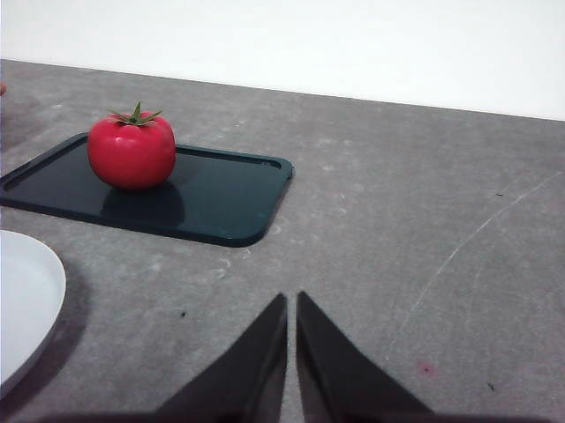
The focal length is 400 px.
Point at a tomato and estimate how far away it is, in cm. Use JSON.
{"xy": [132, 153], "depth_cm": 35.3}
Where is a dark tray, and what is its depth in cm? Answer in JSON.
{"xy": [221, 197], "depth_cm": 38.8}
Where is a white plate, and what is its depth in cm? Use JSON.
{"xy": [32, 282], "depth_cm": 28.1}
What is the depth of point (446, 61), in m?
0.628
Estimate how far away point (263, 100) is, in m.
0.653
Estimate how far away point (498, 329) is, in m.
0.271
